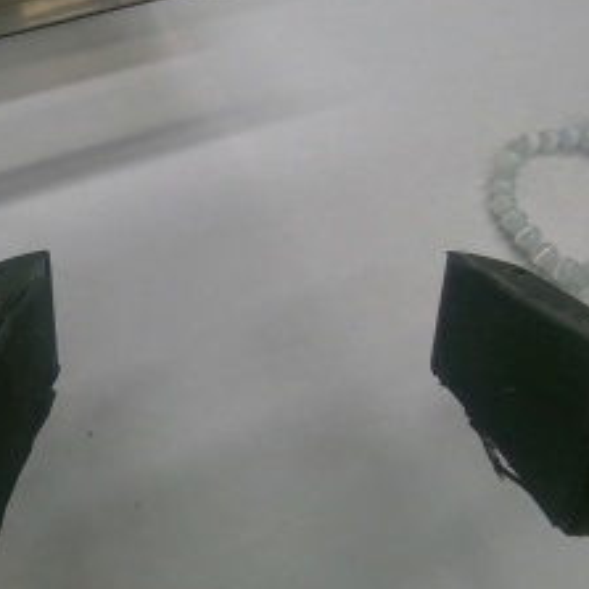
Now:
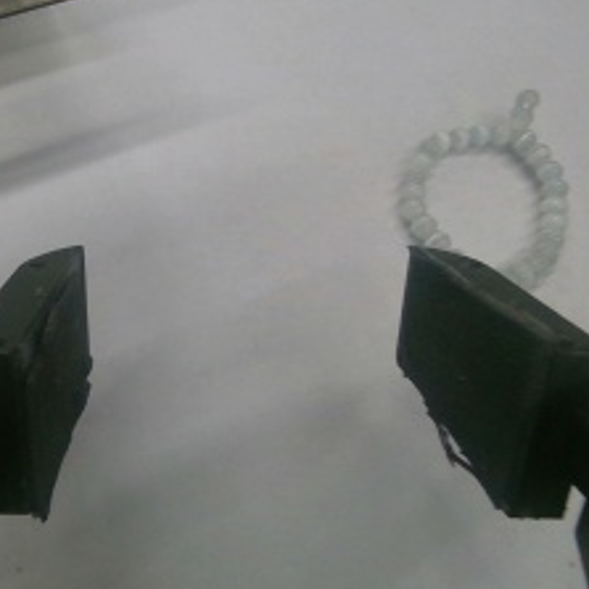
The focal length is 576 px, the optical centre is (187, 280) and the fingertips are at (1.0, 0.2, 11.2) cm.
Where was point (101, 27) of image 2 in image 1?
[202, 23]
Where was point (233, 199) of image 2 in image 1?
[327, 187]
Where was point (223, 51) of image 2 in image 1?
[319, 48]
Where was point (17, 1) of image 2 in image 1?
out of view
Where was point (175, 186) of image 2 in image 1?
[273, 171]
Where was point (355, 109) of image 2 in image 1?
[445, 108]
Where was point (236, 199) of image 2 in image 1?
[330, 187]
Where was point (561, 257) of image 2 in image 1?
out of view
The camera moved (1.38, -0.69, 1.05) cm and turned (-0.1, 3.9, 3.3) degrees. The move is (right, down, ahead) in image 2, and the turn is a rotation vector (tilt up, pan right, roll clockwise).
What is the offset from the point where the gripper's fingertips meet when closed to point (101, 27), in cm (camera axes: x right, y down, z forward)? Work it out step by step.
In image 1: (202, 23)
Lens distortion: small
With the camera's turn undone = (202, 23) rotated by (0.1, -3.9, -3.3) degrees = (148, 22)
Parallax in x = 148 - 101 = 47 px
Pixels from centre = 148 - 187 = -39 px
Depth = (focal length * move right - pixels from centre * move ahead) / parallax = (576 * 1.38 - (-39) * 1.05) / 47 = (794.88 - (-40.95)) / 47 = 835.83 / 47 = 17.8 cm
Right of the camera = (x - centre x) * depth / focal length = (101 - 187) * 17.8 / 576 = -2.7 cm
Down from the camera = (y - centre y) * depth / focal length = (27 - 280) * 17.8 / 576 = -7.8 cm
From the fingertips = (right, down, depth) - fingertips = (-2.7, -7.8, 17.8) - (1.0, 0.2, 11.2) = (-3.7, -8.0, 6.6) cm
Is that point where the fingertips would close? no
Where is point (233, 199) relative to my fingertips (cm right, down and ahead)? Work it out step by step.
In image 1: (327, 187)
Lens distortion: small
With the camera's turn undone = (327, 187) rotated by (0.1, -3.9, -3.3) degrees = (281, 181)
Parallax in x = 281 - 233 = 48 px
Pixels from centre = 281 - 187 = 94 px
Depth = (focal length * move right - pixels from centre * move ahead) / parallax = (576 * 1.38 - 94 * 1.05) / 48 = (794.88 - 98.7) / 48 = 696.18 / 48 = 14.5 cm
Right of the camera = (x - centre x) * depth / focal length = (233 - 187) * 14.5 / 576 = 1.2 cm
Down from the camera = (y - centre y) * depth / focal length = (199 - 280) * 14.5 / 576 = -2.0 cm
From the fingertips = (right, down, depth) - fingertips = (1.2, -2.0, 14.5) - (1.0, 0.2, 11.2) = (0.2, -2.2, 3.3) cm
Is that point where the fingertips would close? no
